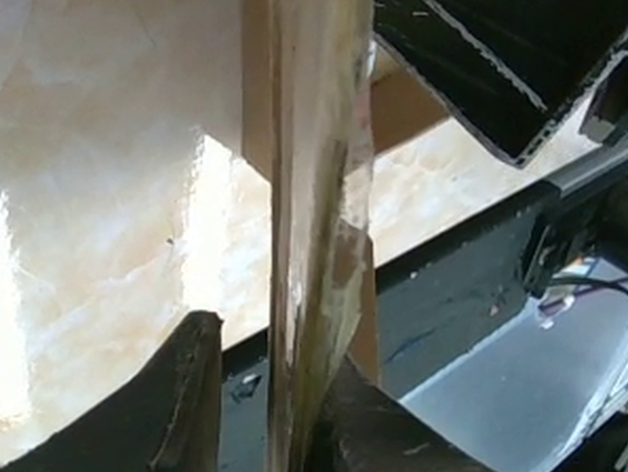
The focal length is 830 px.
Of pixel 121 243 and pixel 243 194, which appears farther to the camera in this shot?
pixel 243 194

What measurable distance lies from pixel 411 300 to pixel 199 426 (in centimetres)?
38.3

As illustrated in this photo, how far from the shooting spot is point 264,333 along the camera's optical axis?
38.6 cm

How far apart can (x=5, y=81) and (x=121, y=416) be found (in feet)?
0.466

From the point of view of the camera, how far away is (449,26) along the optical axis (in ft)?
0.710

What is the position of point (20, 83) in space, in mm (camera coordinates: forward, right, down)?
(212, -78, -40)

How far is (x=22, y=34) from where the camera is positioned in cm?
20.5

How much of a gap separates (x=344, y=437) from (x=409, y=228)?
34.2 cm

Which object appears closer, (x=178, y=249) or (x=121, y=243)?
(x=121, y=243)

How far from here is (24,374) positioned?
277 millimetres

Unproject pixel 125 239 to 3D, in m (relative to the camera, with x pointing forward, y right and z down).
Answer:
(0.276, -0.064, 0.001)

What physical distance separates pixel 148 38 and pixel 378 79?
4.67 inches

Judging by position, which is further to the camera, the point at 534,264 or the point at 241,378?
the point at 534,264

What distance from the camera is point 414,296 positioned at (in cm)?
47.0

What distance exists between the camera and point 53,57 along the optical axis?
8.45 inches

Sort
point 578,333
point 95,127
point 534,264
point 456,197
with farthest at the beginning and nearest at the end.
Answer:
point 578,333 → point 534,264 → point 456,197 → point 95,127

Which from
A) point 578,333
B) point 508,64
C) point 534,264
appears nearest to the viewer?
point 508,64

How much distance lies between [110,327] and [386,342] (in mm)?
214

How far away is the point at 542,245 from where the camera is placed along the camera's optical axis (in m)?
0.561

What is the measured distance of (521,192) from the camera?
1.698 ft

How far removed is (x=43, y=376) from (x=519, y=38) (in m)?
0.193

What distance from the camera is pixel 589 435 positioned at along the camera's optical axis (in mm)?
1173

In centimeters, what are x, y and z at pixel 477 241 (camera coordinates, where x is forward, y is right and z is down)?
(49.3, 9.5, 0.3)
